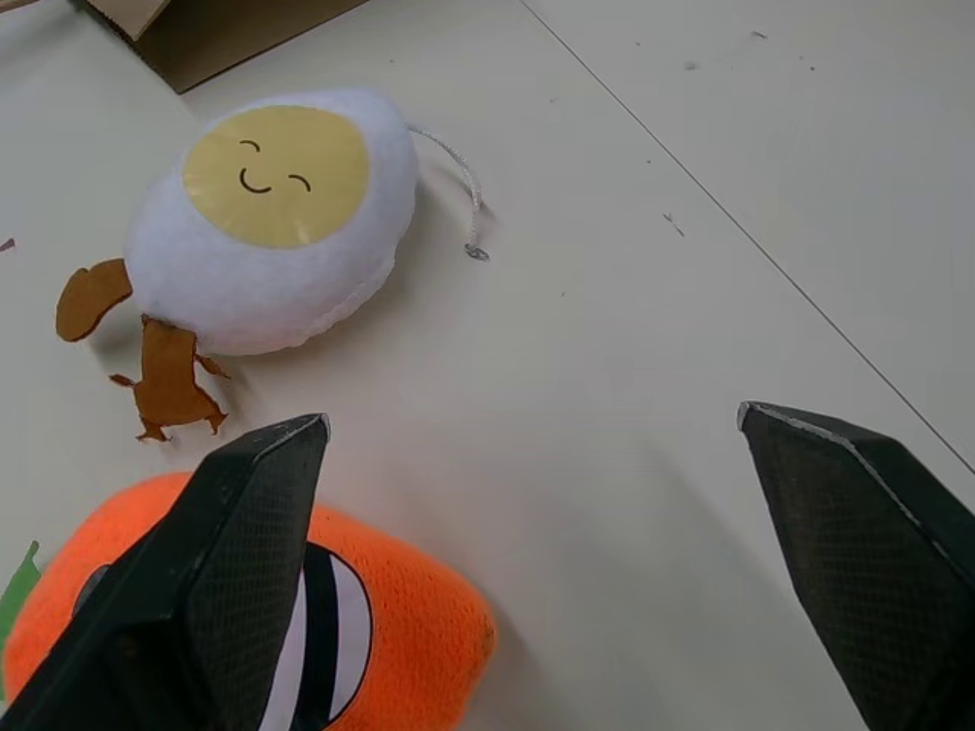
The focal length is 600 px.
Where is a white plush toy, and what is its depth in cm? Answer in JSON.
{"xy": [268, 235], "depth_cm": 17.6}
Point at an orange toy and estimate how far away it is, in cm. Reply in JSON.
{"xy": [412, 628], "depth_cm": 13.3}
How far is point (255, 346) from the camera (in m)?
0.180
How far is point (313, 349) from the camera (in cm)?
20.7
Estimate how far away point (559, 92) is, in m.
0.270
